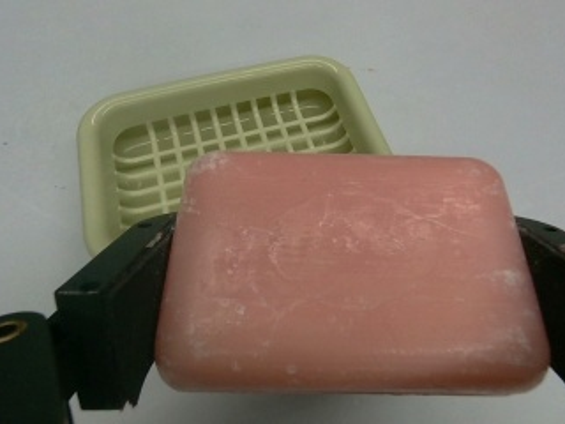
1. What is the distance between the camera and the pink soap bar @ (x=352, y=272), in cm?
7.3 cm or so.
2. Who is nearer to the camera, the spot at (x=286, y=257) or the pale yellow soap dish @ (x=149, y=113)?
The spot at (x=286, y=257) is closer.
3. What's the z-distance of the spot at (x=410, y=246) from the camera, in cm?
Looks like 7.5 cm.
4. Is the spot at (x=477, y=175) less than 4 cm away from where the picture was taken? (yes/no)
No.
5. What is the direct line distance between the pale yellow soap dish @ (x=149, y=113) and the spot at (x=410, y=246), in cm?
13.8 cm
6. how much further back is the spot at (x=299, y=92) compared to the spot at (x=301, y=364)
(in cm)
It's 11.8 cm farther away.
